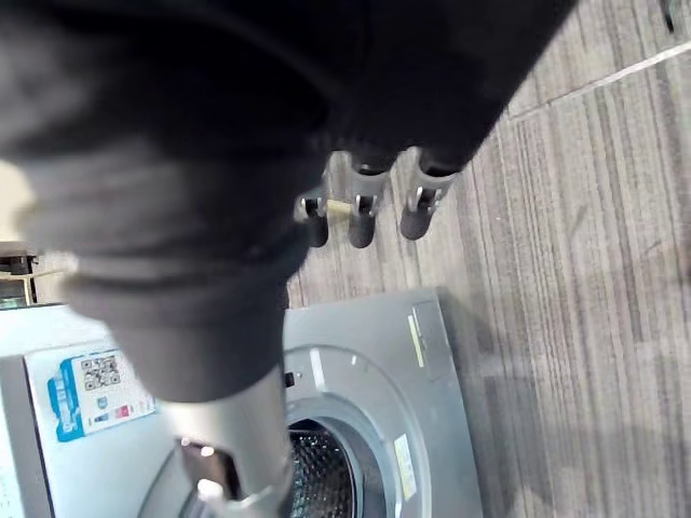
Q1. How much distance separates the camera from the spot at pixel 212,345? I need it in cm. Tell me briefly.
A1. I'd estimate 5.5 cm.

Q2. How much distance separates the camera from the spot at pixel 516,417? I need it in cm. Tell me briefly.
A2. I'd estimate 61.2 cm.

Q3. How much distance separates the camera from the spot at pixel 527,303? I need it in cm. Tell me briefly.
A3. I'd estimate 58.2 cm.

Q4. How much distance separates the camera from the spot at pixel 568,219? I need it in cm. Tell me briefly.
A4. I'd estimate 53.0 cm.

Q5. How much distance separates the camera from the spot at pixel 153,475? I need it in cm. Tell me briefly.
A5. I'd estimate 28.7 cm.

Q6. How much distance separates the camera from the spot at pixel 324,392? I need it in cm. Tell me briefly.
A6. I'd estimate 42.7 cm.

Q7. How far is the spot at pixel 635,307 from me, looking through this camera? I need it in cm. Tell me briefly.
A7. Around 48.4 cm.

